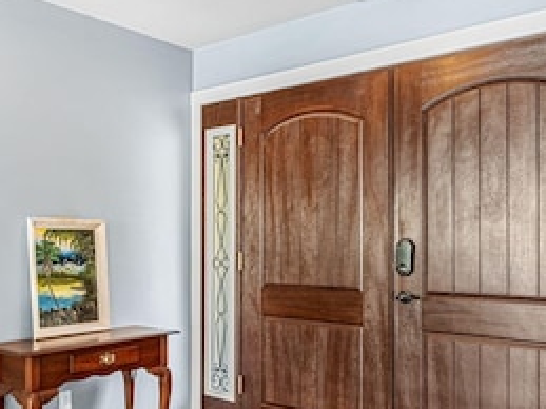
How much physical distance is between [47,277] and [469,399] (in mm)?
2081

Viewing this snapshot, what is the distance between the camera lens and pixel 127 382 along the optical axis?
3.47 metres

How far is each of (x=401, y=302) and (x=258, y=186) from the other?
1.08 meters

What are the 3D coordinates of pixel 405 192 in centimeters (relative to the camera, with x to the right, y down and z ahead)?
(61, -5, 332)

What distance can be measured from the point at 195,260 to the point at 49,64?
154 centimetres

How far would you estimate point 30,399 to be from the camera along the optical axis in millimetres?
2642

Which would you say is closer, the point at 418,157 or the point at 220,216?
the point at 418,157

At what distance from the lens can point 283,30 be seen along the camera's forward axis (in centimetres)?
383

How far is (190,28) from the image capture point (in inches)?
151

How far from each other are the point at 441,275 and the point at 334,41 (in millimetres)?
1356

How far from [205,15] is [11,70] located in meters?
1.13

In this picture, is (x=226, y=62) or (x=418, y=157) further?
(x=226, y=62)

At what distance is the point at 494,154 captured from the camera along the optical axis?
10.2 feet

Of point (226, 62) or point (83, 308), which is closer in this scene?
point (83, 308)

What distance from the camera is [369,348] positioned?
11.1ft

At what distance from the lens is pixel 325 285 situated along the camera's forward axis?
11.6 feet

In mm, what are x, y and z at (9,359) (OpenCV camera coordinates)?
(-1210, 713, 2772)

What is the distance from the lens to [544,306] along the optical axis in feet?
9.69

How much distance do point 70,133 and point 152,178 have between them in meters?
0.67

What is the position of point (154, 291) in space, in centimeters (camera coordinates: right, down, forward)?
(-74, 54, 389)

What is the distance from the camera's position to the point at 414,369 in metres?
3.24
